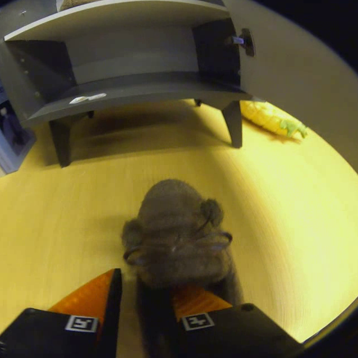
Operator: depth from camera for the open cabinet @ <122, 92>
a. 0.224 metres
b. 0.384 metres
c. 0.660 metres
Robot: a.
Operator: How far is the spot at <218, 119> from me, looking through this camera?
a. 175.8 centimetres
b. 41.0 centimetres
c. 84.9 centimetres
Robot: b.
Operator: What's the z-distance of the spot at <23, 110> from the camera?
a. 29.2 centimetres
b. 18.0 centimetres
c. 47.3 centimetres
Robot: b.
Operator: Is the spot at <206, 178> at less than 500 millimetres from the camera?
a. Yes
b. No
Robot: a.
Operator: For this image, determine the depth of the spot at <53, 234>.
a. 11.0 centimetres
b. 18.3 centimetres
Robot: b.
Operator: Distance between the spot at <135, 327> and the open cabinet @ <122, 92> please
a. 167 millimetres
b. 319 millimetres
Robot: b.
